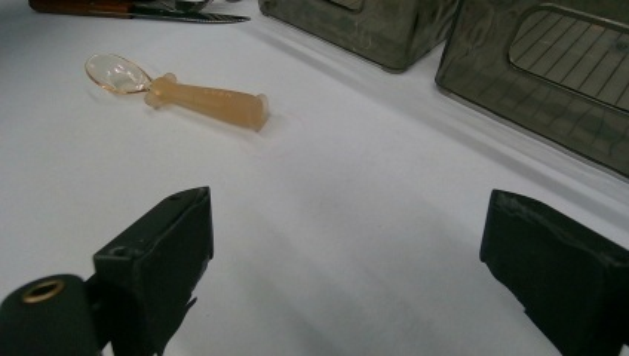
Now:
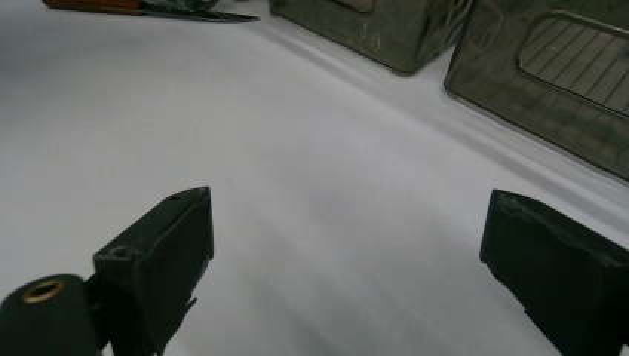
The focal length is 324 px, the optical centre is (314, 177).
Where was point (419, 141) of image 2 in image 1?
[411, 138]
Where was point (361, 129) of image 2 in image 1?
[353, 128]
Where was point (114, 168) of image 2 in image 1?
[104, 173]
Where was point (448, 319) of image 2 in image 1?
[444, 318]
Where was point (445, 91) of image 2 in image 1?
[437, 87]
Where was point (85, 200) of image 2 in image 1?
[74, 207]
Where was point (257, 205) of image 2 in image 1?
[249, 207]
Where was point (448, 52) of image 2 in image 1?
[439, 48]
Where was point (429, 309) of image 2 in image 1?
[424, 308]
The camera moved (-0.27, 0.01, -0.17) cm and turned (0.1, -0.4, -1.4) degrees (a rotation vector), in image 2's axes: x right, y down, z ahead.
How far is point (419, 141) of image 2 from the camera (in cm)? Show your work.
In image 1: (411, 138)
Lens distortion: small
With the camera's turn undone = (411, 138) rotated by (-0.1, 0.4, 1.4) degrees = (414, 141)
Disparity in x = 414 - 419 = -5 px, too small to triangulate
Estimated depth: about 18.1 cm
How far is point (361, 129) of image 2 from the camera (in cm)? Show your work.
In image 1: (353, 128)
Lens distortion: small
With the camera's turn undone = (353, 128) rotated by (-0.1, 0.4, 1.4) degrees = (356, 130)
Disparity in x = 356 - 361 = -5 px, too small to triangulate
Estimated depth: about 18.8 cm
